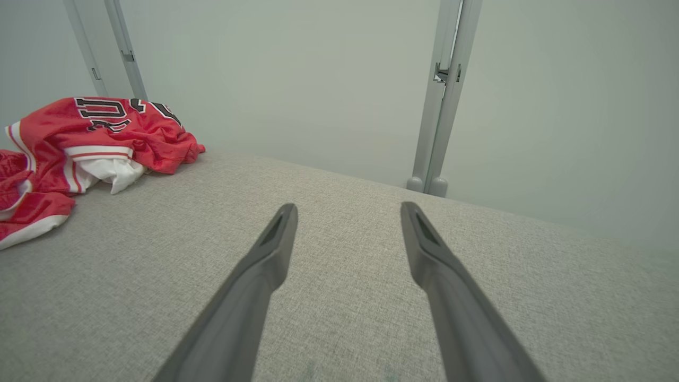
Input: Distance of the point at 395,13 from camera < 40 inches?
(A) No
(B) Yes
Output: (B) Yes
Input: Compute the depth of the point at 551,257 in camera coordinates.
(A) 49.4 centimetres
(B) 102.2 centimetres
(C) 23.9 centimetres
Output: (C) 23.9 centimetres
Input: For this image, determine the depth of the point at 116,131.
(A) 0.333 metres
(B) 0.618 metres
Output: (A) 0.333 metres
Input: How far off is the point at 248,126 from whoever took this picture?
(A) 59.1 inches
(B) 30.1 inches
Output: (B) 30.1 inches
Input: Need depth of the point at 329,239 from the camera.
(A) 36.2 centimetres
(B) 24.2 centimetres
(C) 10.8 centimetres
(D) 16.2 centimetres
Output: (B) 24.2 centimetres
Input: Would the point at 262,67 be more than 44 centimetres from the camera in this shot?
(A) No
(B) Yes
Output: (B) Yes
